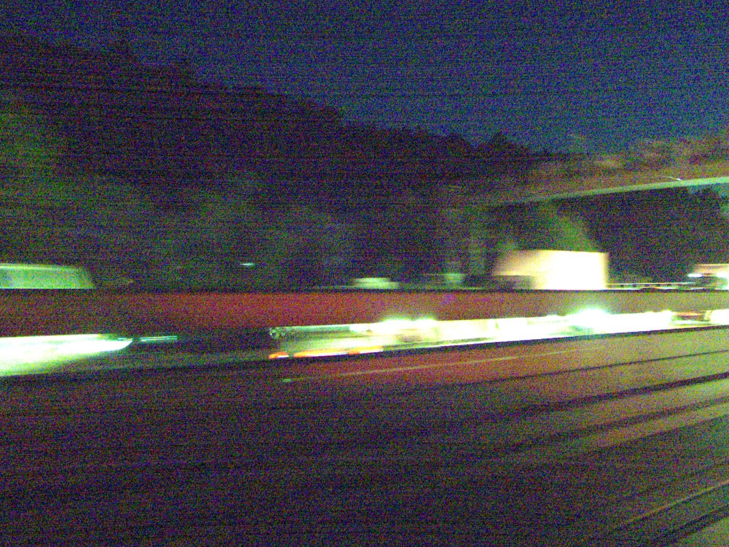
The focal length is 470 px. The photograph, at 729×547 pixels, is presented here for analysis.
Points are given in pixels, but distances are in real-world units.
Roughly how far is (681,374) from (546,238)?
42937mm

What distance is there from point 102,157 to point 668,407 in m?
78.5

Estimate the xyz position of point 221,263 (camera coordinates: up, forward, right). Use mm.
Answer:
(586, 27821, -8371)

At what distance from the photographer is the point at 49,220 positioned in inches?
909

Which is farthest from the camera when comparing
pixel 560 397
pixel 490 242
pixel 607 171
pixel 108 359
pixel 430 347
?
pixel 490 242

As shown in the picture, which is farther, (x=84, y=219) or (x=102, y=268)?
(x=102, y=268)

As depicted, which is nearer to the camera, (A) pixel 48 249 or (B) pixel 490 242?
(A) pixel 48 249

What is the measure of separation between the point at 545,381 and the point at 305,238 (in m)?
31.2

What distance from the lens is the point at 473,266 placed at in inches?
1337

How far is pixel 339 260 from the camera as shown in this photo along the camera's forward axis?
110ft

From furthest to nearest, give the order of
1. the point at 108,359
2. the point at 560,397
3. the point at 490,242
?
the point at 490,242 → the point at 560,397 → the point at 108,359

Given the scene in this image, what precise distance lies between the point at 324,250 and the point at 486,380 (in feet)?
103

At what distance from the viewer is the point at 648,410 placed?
3.60m

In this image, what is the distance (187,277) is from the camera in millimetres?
25711

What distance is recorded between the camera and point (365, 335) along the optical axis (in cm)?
252

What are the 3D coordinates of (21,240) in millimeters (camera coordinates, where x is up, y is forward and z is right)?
(1455, 22205, -15886)

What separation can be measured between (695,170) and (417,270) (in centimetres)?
2744

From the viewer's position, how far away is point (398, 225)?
39011mm

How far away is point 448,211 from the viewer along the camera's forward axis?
110ft

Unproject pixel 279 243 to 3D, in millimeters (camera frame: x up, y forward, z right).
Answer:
(1734, 28448, -5068)

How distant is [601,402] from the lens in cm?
315

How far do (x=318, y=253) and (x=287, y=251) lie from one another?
3.92 meters

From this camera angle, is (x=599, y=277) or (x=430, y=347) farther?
(x=599, y=277)
